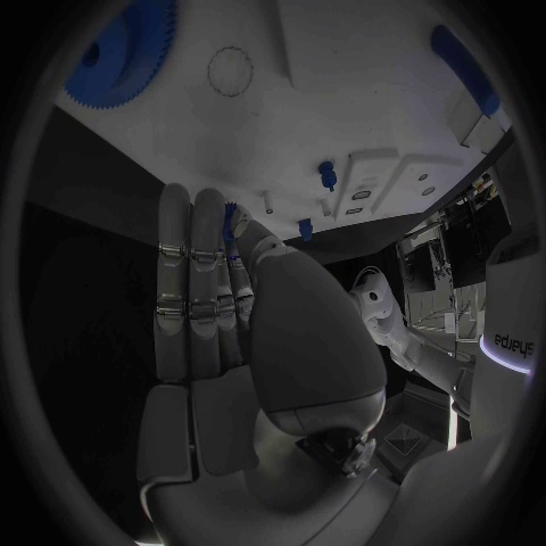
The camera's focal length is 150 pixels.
Guess how far the surface at (363,247) is from the lens. In metres, please. -> 0.449
Depth estimate for the surface at (322,201), please. In metres, please. -> 0.177
How far is the surface at (379,196) to the surface at (322,201)? In metres, please. -> 0.083
